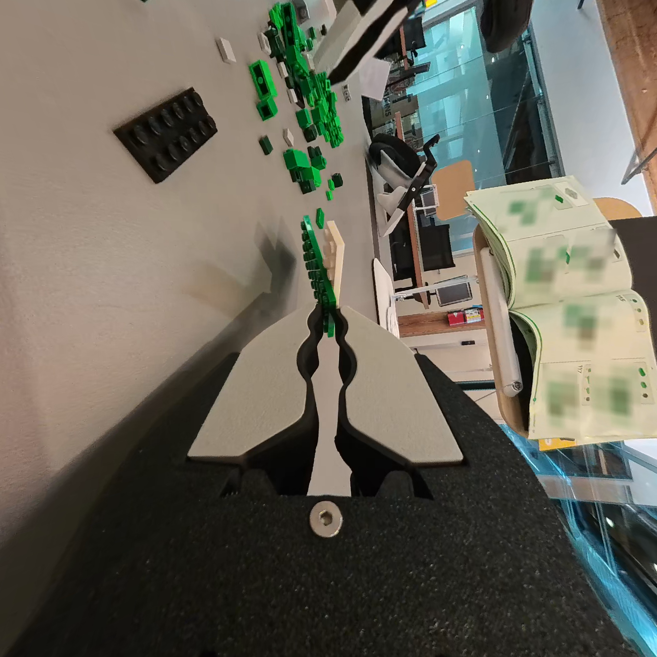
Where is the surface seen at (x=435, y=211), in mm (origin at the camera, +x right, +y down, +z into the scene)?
(764, -835, 1964)

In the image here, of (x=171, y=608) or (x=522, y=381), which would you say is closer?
(x=171, y=608)

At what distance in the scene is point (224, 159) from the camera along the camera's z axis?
0.417 feet

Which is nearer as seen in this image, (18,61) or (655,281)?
(18,61)

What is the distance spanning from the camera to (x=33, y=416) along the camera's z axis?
59 mm

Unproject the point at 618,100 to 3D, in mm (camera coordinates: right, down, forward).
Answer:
(3299, -2594, 3136)

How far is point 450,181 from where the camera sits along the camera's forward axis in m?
1.76

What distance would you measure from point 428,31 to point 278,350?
6.38m

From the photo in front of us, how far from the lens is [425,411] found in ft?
0.24

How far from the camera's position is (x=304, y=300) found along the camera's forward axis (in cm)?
18.6

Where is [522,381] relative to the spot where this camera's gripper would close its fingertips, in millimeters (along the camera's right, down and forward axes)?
(266, 83, 234)

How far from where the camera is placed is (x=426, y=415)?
73mm

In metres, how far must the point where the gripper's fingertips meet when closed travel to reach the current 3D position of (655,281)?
0.51

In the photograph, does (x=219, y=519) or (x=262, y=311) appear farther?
(x=262, y=311)

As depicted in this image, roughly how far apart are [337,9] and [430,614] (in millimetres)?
344

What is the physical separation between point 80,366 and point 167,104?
9.2 centimetres

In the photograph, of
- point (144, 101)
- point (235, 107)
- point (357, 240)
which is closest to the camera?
point (144, 101)

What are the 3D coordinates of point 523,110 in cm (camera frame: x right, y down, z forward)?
(258.4, -289.8, 366.2)

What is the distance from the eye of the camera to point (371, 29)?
257mm

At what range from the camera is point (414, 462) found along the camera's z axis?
62mm

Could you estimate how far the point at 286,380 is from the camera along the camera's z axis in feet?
0.27

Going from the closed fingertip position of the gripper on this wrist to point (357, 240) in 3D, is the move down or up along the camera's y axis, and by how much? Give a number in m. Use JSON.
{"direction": "up", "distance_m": 0.101}

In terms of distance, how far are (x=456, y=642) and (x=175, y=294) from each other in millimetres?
105

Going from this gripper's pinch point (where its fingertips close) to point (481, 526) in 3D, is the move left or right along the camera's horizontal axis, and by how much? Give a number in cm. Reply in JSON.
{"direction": "right", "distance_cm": 2.7}

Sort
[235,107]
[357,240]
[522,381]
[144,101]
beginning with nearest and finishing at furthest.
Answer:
[144,101] → [235,107] → [357,240] → [522,381]

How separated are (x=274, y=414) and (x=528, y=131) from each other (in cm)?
513.5

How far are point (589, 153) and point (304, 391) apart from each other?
482.4 centimetres
